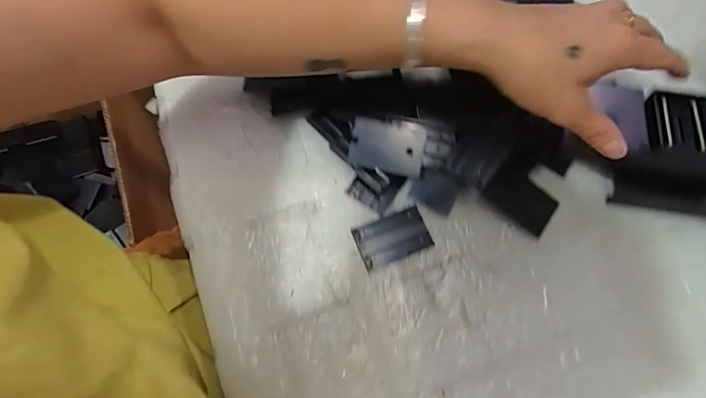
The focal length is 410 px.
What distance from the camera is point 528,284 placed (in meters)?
0.31

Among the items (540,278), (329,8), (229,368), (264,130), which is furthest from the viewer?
(264,130)

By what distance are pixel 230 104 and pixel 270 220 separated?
107 millimetres

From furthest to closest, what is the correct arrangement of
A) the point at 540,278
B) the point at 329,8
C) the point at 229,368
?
the point at 540,278
the point at 229,368
the point at 329,8

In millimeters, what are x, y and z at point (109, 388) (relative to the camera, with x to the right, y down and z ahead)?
(-110, 86, 186)

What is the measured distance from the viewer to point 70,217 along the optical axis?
0.992 ft

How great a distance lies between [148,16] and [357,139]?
0.15 m

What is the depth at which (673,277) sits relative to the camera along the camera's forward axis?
31.5cm

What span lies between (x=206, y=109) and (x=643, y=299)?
0.38m

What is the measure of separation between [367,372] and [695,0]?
48.8 cm

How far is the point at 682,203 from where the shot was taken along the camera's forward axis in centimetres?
32.2

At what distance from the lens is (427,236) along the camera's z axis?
1.030ft

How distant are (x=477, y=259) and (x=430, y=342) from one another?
7.2cm

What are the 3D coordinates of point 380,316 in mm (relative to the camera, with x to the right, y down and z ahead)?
(20, 85, 297)

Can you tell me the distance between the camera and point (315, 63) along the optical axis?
0.25 metres

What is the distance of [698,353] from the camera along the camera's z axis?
11.66 inches

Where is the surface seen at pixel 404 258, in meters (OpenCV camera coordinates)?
(0.039, 0.045, 0.310)

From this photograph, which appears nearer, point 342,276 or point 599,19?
point 599,19

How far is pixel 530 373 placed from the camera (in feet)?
0.95

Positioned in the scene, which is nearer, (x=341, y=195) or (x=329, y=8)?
(x=329, y=8)

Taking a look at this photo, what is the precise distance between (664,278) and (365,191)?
23.8cm

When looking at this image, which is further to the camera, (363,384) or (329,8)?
(363,384)

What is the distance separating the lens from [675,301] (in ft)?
1.01
